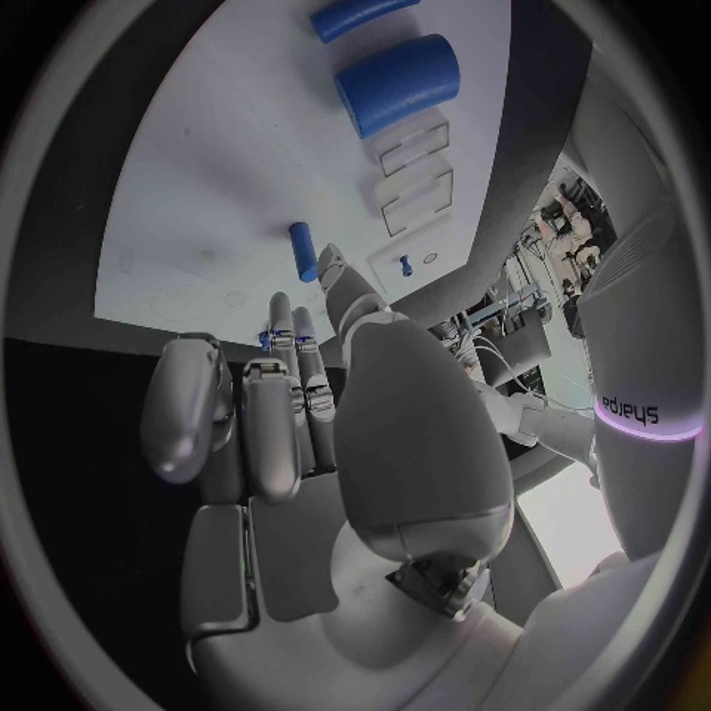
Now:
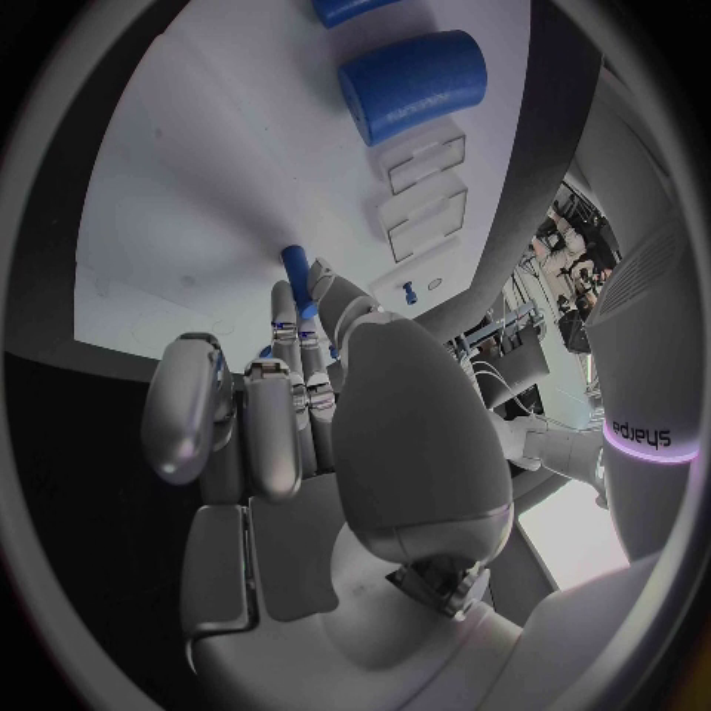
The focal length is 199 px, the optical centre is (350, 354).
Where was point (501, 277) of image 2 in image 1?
[500, 255]
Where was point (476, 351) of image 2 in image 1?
[478, 331]
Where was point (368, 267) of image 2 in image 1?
[366, 241]
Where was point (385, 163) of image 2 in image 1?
[377, 150]
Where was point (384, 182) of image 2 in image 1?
[377, 166]
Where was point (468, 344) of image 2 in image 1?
[471, 323]
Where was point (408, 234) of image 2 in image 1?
[400, 211]
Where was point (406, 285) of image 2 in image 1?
[402, 258]
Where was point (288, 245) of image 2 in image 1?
[294, 221]
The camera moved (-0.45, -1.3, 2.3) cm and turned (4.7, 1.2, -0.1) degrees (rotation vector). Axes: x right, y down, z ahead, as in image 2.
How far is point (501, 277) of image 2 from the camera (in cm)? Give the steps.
In image 1: (500, 255)
Lens distortion: too large to triangulate
Estimated depth ≈ 35.1 cm
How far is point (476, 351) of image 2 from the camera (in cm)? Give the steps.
In image 1: (478, 331)
Lens distortion: too large to triangulate
Estimated depth ≈ 143.6 cm
